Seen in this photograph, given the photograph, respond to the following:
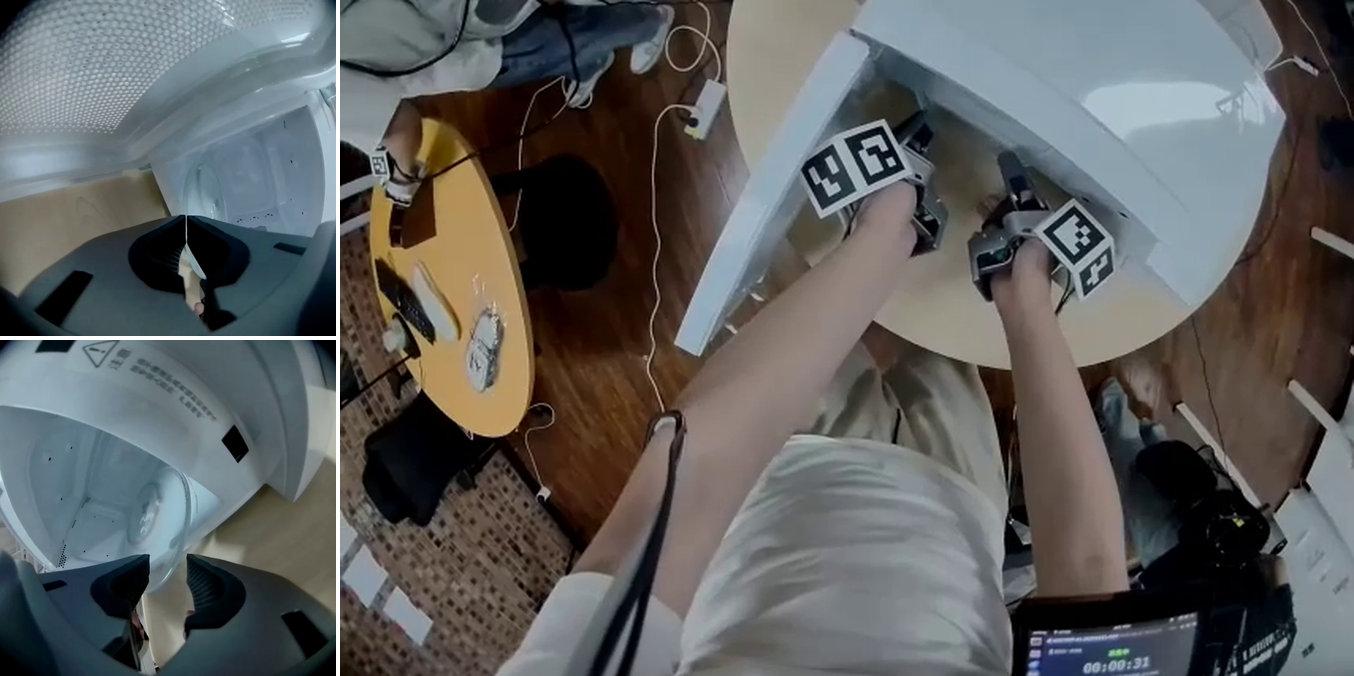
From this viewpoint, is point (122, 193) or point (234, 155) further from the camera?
point (234, 155)

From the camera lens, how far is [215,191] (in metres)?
0.266

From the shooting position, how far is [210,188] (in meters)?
0.243

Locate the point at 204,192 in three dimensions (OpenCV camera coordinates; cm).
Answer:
(8.0, 5.7, 21.2)

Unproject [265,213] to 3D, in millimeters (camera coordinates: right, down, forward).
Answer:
(332, 166, 227)

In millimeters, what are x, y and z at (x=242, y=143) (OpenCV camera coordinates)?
(240, -80, 262)

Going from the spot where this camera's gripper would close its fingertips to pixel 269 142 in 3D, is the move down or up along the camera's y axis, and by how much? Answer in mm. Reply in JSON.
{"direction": "up", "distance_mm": 123}

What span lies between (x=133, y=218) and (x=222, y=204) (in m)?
0.276

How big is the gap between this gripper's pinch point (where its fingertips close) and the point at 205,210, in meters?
0.113

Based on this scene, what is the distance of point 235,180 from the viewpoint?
0.973ft

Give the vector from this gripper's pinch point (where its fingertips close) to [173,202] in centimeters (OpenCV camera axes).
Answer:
(-1.9, -0.1, 3.7)

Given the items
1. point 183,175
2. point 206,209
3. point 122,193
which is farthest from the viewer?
point 206,209

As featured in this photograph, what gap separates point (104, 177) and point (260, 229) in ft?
1.314

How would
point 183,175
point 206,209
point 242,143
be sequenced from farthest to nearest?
point 242,143 → point 206,209 → point 183,175

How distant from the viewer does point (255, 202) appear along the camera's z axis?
265 millimetres

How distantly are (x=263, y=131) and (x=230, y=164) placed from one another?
150 mm

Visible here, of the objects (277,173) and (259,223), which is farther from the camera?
(259,223)

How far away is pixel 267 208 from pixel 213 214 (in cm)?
23.7

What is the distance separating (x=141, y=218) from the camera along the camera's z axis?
0.457 ft

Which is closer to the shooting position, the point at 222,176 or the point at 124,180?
the point at 124,180

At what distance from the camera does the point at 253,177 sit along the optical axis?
261 millimetres

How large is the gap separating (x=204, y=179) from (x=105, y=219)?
0.675 ft

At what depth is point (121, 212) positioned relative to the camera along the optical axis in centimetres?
12.3

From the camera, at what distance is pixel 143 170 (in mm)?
169

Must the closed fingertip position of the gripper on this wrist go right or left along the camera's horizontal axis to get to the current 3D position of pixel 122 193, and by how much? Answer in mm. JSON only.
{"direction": "left", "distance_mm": 90}

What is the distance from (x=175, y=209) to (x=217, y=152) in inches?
10.21

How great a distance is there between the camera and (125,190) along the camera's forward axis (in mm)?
137
